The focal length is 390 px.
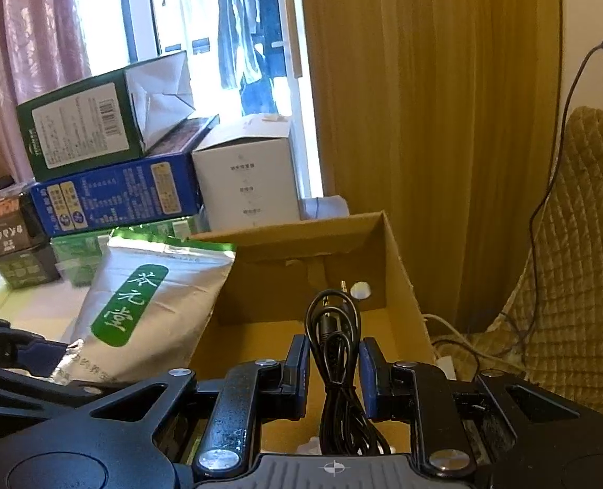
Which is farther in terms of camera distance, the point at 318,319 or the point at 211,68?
the point at 211,68

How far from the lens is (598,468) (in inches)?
1.64

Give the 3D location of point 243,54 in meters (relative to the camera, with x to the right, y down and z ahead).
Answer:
(-0.323, -1.004, 1.902)

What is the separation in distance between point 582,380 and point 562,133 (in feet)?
1.42

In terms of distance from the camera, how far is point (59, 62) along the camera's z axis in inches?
48.25

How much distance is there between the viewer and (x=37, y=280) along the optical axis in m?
0.59

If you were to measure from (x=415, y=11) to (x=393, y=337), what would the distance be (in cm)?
51.8

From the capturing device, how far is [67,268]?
55.8cm

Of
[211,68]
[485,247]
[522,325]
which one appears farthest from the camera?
[211,68]

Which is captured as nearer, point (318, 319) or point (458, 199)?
point (318, 319)

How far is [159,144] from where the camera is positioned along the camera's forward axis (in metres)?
0.53

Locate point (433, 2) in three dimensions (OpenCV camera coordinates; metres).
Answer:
(0.212, -0.408, 0.541)

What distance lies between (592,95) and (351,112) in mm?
449

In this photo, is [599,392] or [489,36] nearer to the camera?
[599,392]

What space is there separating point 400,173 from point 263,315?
0.40 m

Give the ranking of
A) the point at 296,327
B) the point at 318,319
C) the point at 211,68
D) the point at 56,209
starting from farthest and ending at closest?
1. the point at 211,68
2. the point at 56,209
3. the point at 296,327
4. the point at 318,319

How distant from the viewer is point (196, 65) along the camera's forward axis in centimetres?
183.8

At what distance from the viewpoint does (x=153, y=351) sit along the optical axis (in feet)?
0.52

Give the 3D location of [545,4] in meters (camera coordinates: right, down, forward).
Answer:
(0.443, -0.456, 0.527)

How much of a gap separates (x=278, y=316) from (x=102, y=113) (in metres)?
0.34

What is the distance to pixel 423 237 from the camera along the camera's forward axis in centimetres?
78.0

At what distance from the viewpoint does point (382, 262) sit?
40.7 cm

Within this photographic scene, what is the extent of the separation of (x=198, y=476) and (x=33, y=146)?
58.2 centimetres
